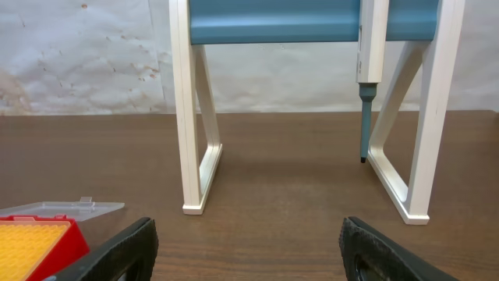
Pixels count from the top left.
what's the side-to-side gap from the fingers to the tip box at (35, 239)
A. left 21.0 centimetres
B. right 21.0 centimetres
A
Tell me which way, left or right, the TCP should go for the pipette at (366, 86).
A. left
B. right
B
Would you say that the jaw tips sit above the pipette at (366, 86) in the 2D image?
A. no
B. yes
A
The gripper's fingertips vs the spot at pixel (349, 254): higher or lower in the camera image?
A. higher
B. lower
A
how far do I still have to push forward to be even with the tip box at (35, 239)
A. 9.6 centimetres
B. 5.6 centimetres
A
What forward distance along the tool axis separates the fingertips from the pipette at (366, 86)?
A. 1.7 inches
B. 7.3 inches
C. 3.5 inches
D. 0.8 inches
B
